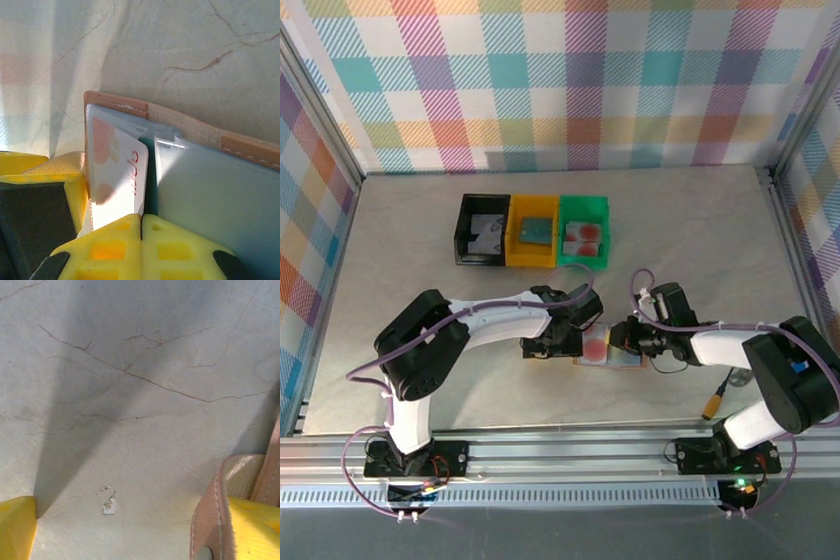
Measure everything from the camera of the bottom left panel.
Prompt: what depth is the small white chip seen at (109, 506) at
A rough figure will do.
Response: approximately 9 cm

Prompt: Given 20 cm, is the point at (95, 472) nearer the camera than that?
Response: yes

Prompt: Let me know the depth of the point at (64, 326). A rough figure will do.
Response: approximately 7 cm

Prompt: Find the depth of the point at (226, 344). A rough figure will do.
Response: approximately 7 cm

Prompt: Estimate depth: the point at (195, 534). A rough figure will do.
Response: approximately 9 cm

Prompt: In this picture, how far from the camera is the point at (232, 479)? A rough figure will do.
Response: approximately 8 cm

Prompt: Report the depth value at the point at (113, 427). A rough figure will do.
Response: approximately 8 cm

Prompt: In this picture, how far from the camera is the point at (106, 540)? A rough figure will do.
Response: approximately 10 cm

